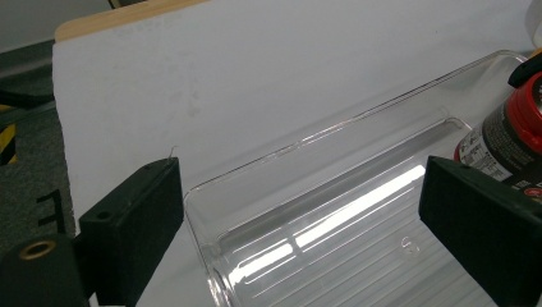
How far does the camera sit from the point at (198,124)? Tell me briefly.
The depth at the point at (198,124) is 26.8 cm.
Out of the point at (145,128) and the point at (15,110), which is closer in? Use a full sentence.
When the point at (145,128) and the point at (15,110) are compared by distance to the camera, the closer is the point at (145,128).
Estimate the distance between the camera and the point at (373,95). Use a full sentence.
The camera is separated from the point at (373,95) by 28.6 cm.
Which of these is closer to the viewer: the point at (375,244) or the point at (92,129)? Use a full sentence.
Comparing how far the point at (375,244) and the point at (92,129) are from the camera, the nearer is the point at (375,244).
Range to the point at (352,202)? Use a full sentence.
The point at (352,202) lies at roughly 22.2 cm from the camera.
